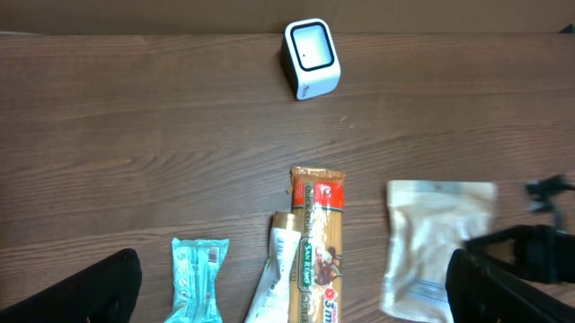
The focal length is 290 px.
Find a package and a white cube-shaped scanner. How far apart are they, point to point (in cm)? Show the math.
Package: pixel (318, 182), depth ≈ 50.5 cm
White cube-shaped scanner: pixel (310, 63), depth ≈ 53.1 cm
Gap in the image plane ≈ 21.6 cm
Depth gap = 53.1 - 50.5 = 2.6 cm
Distance = √(gap in the image plane² + depth gap²) = √(21.6² + 2.6²) = 21.8 cm
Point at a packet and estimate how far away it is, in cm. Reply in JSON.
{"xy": [199, 255], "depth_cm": 43.2}
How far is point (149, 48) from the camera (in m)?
0.562
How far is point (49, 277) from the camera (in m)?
0.419
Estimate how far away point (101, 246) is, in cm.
44.3
